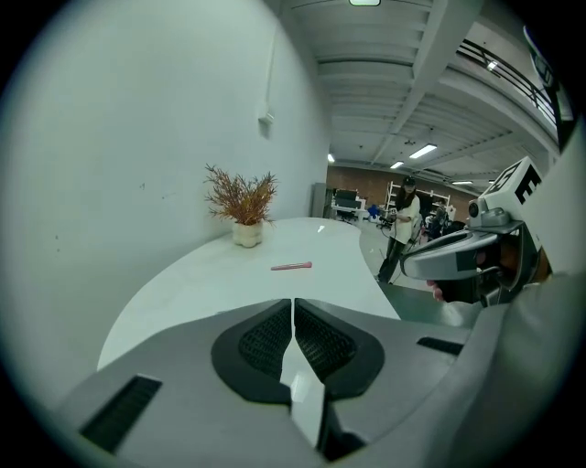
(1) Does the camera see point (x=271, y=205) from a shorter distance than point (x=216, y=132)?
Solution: no
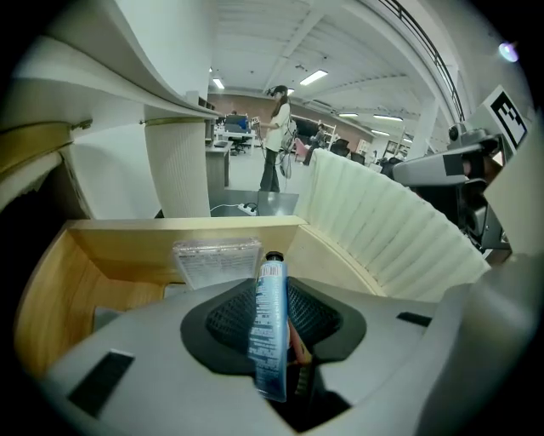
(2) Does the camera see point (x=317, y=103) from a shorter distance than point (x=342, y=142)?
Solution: no
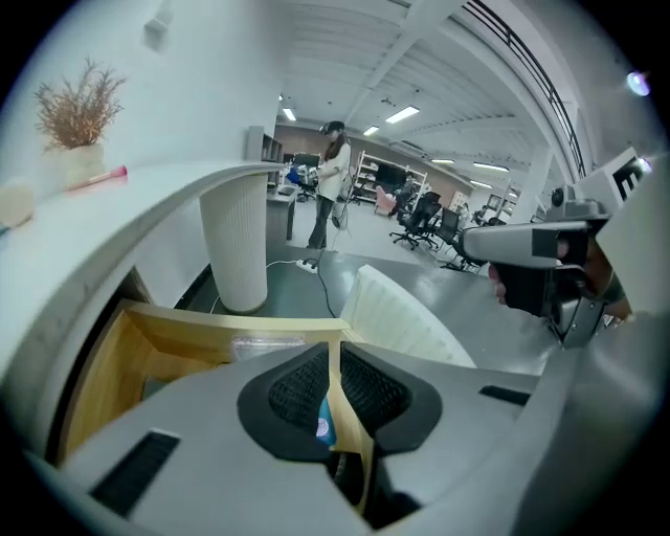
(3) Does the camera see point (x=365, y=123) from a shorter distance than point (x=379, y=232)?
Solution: no
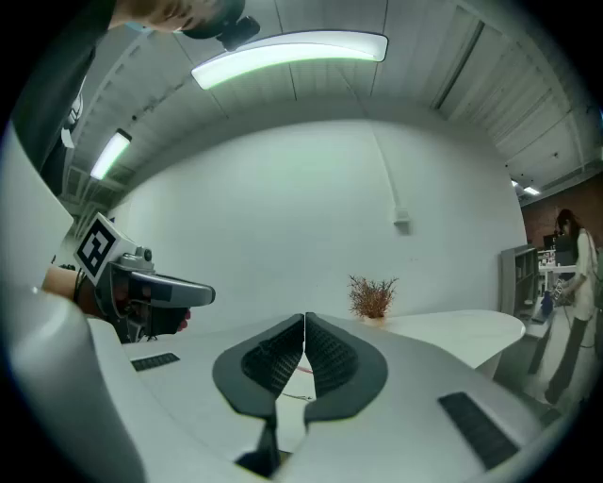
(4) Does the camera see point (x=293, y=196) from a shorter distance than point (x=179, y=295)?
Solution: no
